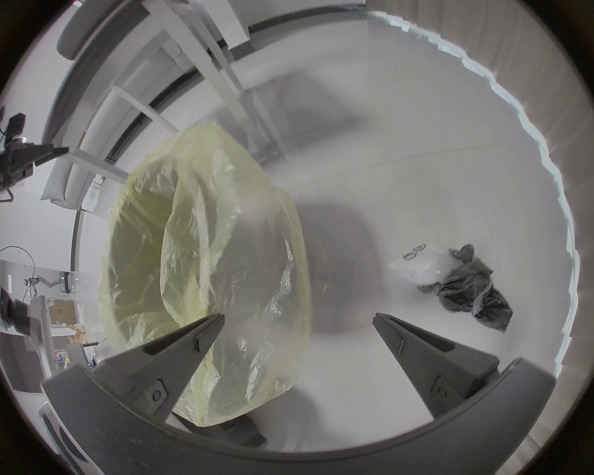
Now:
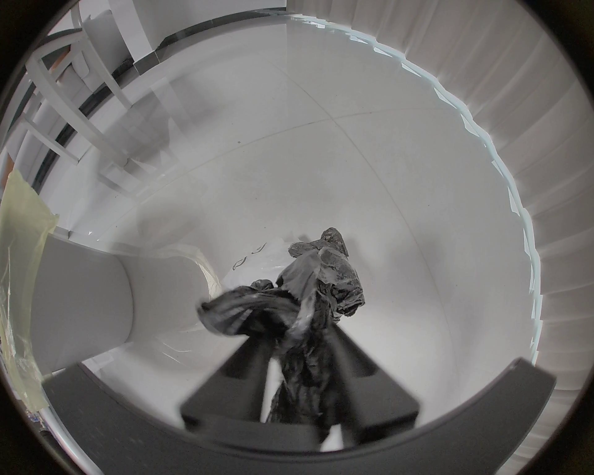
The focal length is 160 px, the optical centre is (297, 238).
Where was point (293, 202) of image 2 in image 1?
[433, 217]
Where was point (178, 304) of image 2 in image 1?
[338, 279]
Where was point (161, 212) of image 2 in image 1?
[324, 202]
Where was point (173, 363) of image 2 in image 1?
[316, 328]
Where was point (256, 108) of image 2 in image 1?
[395, 125]
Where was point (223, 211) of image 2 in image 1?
[384, 213]
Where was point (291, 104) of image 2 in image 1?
[423, 128]
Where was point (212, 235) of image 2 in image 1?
[375, 230]
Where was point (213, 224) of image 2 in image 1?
[376, 222]
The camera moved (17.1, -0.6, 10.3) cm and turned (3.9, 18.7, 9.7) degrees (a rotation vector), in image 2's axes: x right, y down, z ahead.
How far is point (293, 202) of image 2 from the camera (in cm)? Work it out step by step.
Match in image 1: (433, 217)
Lens distortion: too large to triangulate
Estimated depth ≈ 23.4 cm
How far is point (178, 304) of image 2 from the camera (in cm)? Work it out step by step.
Match in image 1: (338, 279)
Lens distortion: too large to triangulate
Estimated depth ≈ 19.5 cm
